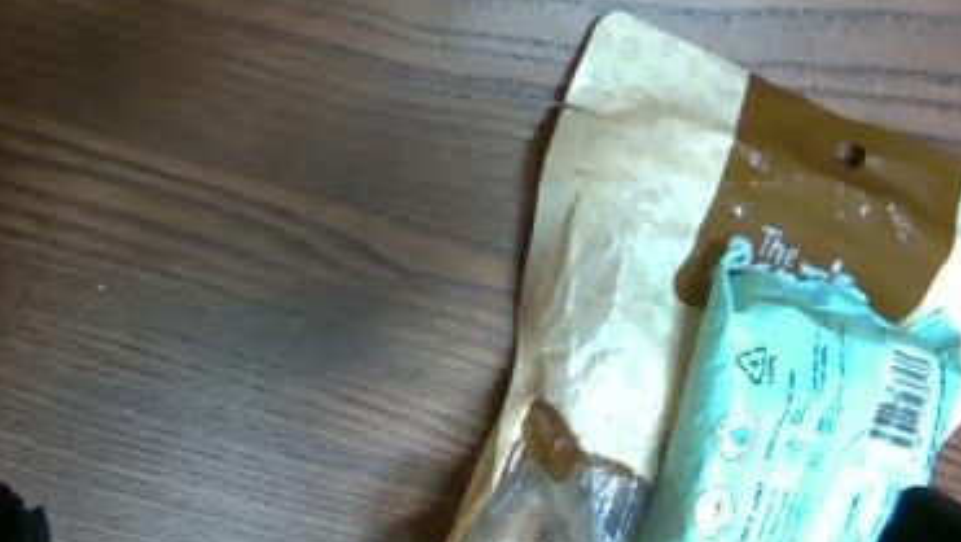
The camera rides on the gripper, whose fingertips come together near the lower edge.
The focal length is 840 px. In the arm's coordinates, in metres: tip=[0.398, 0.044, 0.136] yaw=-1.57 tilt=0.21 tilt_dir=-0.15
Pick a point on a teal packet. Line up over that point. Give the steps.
Teal packet: at (780, 519)
Where the gripper would land: (416, 228)
Error right in the picture: about 0.090 m
Error up in the picture: about -0.062 m
Picture right, in the arm's axes = (cos(yaw), sin(yaw)) = (cos(-1.57), sin(-1.57)) = (0.001, -1.000)
Picture up, in the arm's axes = (-sin(yaw), cos(yaw)) = (1.000, 0.001)
Move = error right * picture right + error up * picture up = 0.090 * (0.001, -1.000) + (-0.062) * (1.000, 0.001) = (-0.062, -0.090) m
Goal = tip + move = (0.398, 0.044) + (-0.062, -0.090) = (0.336, -0.046) m
Length of the move = sqrt((-0.062)^2 + (-0.090)^2) = 0.109 m
Lined up before the move (within 0.02 m)? 0.109 >= 0.02, so no
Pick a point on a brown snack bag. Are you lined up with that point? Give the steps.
Brown snack bag: at (654, 260)
Where the gripper would land: (416, 228)
Error right in the picture: about 0.060 m
Error up in the picture: about -0.002 m
Picture right, in the arm's axes = (cos(yaw), sin(yaw)) = (cos(-1.57), sin(-1.57)) = (0.001, -1.000)
Picture up, in the arm's axes = (-sin(yaw), cos(yaw)) = (1.000, 0.001)
Move = error right * picture right + error up * picture up = 0.060 * (0.001, -1.000) + (-0.002) * (1.000, 0.001) = (-0.002, -0.060) m
Goal = tip + move = (0.398, 0.044) + (-0.002, -0.060) = (0.396, -0.016) m
Length of the move = sqrt((-0.002)^2 + (-0.060)^2) = 0.060 m
Lined up (within 0.02 m)? 0.060 >= 0.02, so no
